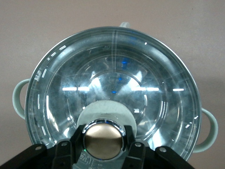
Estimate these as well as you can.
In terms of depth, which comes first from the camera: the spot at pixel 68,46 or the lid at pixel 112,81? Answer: the spot at pixel 68,46
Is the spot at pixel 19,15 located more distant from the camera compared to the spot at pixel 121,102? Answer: yes
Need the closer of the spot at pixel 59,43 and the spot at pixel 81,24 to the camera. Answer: the spot at pixel 59,43
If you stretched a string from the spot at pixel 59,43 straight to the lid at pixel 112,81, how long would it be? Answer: 9.3 cm
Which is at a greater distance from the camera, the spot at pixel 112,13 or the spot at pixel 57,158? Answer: the spot at pixel 112,13
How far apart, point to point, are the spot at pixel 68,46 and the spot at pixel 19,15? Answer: 23.8 cm
